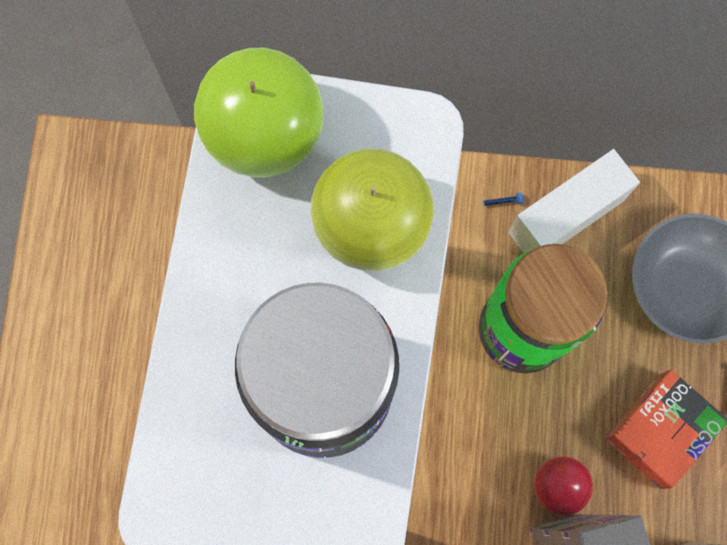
The box at (666,429) lies at a distance from the jar at (542,308) of about 17.6 centimeters.
Of the surface at (323,158) and the jar at (542,308), the more remote from the camera is the jar at (542,308).
As the crow flies, the surface at (466,121) to the bowl at (684,277) is 63.1 centimeters.
The scene depth at the box at (666,429) is 80.0 centimeters.
Along the camera's viewing axis, the surface at (410,194) is 53.4 centimeters out.
The distance from the surface at (137,489) to the surface at (457,114) is 26.3 centimeters.
Of the surface at (466,121) and the bowl at (684,277), nearest the camera position is the bowl at (684,277).
